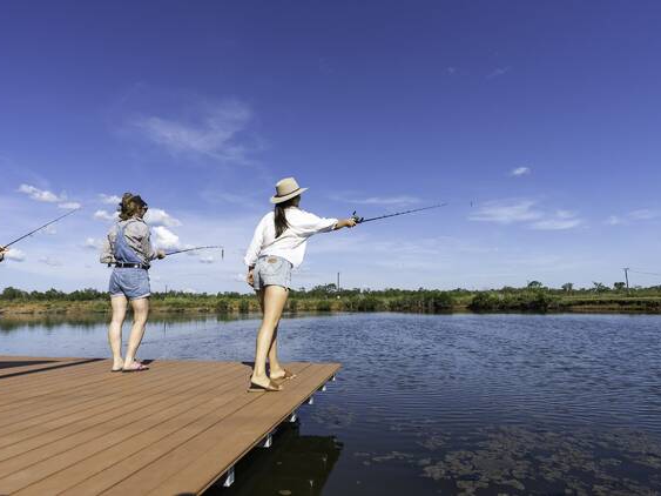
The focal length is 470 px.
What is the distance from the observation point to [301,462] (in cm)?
390

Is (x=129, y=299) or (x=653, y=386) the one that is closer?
(x=129, y=299)

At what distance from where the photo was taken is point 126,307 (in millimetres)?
5703

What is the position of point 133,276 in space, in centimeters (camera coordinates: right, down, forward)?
(-233, 34, 546)

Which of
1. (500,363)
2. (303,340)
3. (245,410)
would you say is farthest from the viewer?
(303,340)

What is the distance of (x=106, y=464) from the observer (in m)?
2.40

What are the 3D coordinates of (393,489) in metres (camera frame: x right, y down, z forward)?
(0.44, 1.69, 3.29)

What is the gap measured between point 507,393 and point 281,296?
4171 mm

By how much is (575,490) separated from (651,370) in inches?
273

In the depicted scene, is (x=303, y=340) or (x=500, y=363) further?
(x=303, y=340)

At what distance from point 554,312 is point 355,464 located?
39210mm

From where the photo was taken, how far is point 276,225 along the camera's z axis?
4604 mm

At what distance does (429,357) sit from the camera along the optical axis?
1054 centimetres

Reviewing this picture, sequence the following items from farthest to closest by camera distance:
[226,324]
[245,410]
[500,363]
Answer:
[226,324], [500,363], [245,410]

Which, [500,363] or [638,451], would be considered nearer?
[638,451]

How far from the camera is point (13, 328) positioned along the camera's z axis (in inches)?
960

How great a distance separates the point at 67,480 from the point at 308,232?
2.84 meters

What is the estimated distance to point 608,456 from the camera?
4085 mm

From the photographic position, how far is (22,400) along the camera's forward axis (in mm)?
3991

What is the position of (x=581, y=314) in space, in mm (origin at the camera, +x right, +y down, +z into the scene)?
(18028, 4786, 34093)

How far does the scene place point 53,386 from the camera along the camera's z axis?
186 inches

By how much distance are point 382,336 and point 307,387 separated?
1194 centimetres

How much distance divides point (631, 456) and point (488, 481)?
155cm
